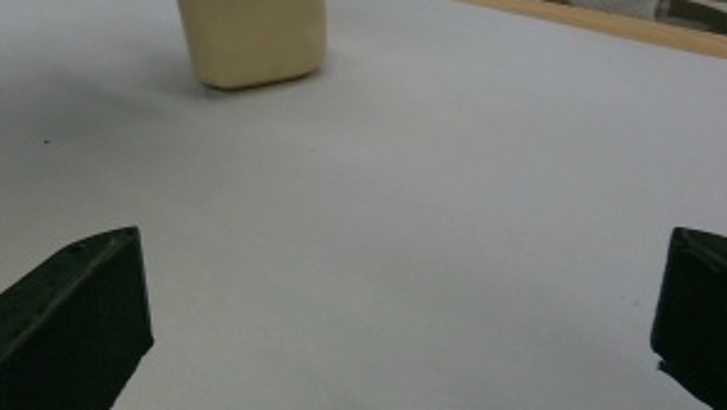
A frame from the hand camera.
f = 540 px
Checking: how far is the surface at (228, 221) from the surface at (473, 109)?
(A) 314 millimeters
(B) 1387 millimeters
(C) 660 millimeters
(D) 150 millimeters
D
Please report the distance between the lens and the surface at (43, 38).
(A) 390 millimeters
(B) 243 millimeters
A
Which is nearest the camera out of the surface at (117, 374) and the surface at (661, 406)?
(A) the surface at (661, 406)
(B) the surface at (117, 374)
B
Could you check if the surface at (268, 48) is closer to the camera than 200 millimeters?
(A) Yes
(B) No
B
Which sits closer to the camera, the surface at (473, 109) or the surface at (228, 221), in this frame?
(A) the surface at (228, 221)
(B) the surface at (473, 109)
A
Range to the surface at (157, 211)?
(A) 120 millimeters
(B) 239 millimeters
B
